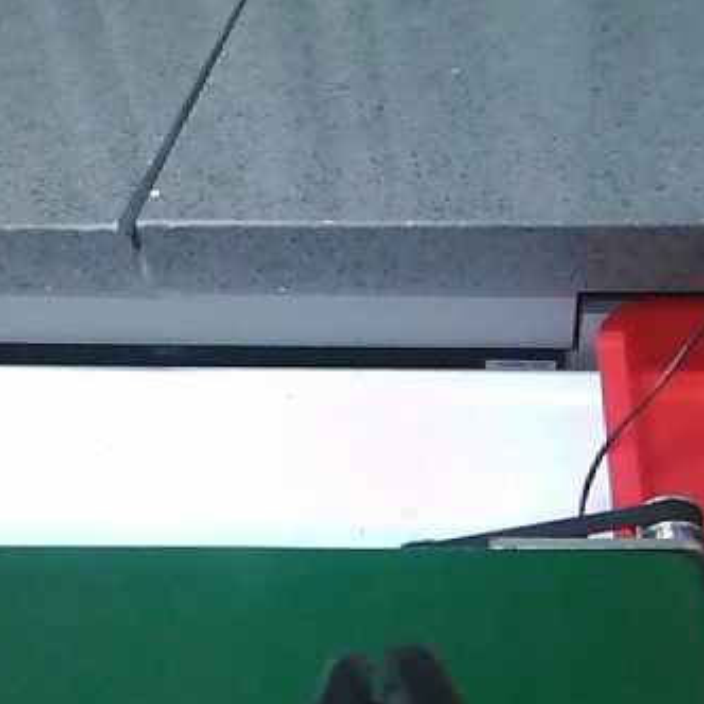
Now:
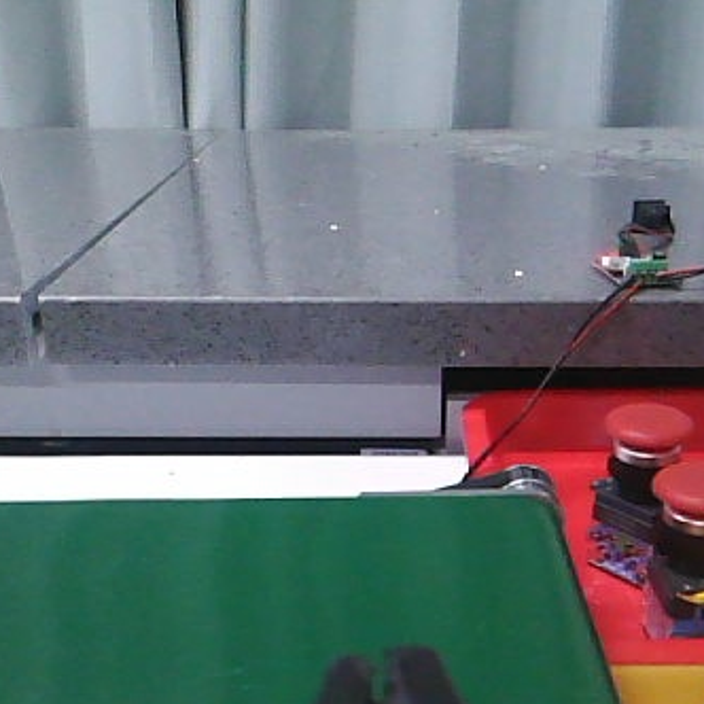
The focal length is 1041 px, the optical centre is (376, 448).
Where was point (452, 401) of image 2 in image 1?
[588, 314]
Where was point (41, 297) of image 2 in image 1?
[139, 222]
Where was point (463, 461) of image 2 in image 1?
[597, 387]
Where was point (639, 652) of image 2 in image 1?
out of view
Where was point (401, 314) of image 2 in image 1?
[536, 240]
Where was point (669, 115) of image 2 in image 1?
out of view
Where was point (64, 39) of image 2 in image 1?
out of view
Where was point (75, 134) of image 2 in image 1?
out of view
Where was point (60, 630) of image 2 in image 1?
out of view
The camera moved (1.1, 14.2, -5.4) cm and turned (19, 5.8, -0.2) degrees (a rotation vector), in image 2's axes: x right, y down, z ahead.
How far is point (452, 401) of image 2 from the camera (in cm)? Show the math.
Same point in image 1: (588, 314)
Lens distortion: small
Without the rotation = (588, 314) rotated by (-19, -5.8, 0.2) degrees = (481, 663)
Shift in y = 663 - 401 = 262 px
Pixels from centre = 663 - 448 = 215 px
Depth = (focal length * move down - pixels from centre * move ahead) / shift = (1041 * 14.2 - 215 * (-5.4)) / 262 = (14782.2 - (-1161)) / 262 = 15943.2 / 262 = 60.9 cm
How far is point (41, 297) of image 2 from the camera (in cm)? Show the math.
Same point in image 1: (139, 222)
Lens distortion: small
Without the rotation = (139, 222) rotated by (-19, -5.8, 0.2) degrees = (29, 569)
Shift in y = 569 - 297 = 272 px
Pixels from centre = 569 - 448 = 121 px
Depth = (focal length * move down - pixels from centre * move ahead) / shift = (1041 * 14.2 - 121 * (-5.4)) / 272 = (14782.2 - (-653.4)) / 272 = 15435.6 / 272 = 56.7 cm
